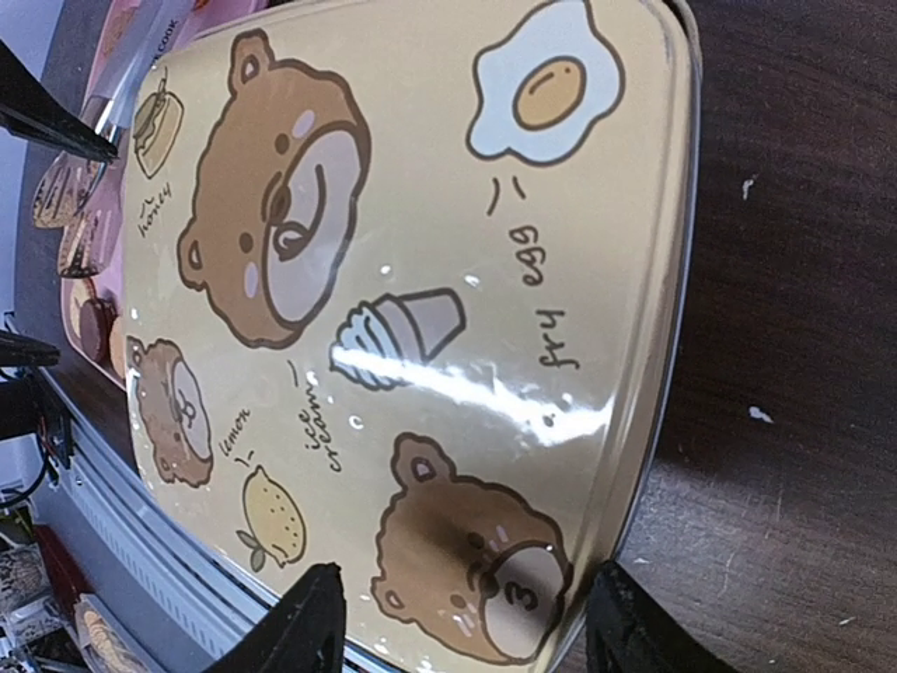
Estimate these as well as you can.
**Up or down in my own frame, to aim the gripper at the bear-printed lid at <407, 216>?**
Up

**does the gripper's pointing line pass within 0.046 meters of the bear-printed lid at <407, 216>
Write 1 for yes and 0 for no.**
0

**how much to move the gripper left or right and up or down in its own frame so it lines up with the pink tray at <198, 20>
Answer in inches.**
6.1 inches to the left; 6.8 inches up

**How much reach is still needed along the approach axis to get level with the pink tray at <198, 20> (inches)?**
Roughly 8.1 inches

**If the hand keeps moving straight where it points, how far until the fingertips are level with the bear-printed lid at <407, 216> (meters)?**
Roughly 0.037 meters

